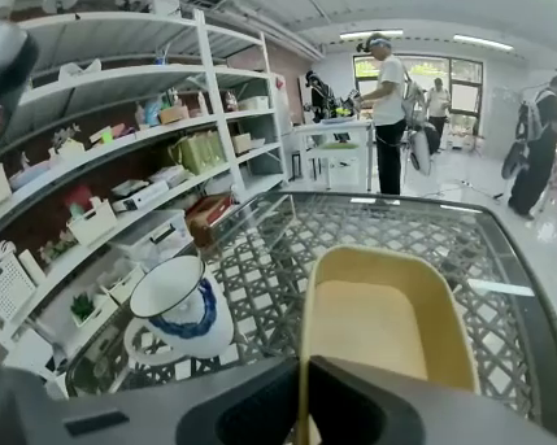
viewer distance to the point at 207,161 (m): 1.6
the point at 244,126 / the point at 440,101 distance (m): 4.3
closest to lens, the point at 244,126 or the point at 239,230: point at 239,230
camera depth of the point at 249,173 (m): 3.0
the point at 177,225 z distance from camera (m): 1.3
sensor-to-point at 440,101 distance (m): 3.3
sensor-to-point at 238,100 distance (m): 2.6
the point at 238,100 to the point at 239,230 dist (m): 2.7
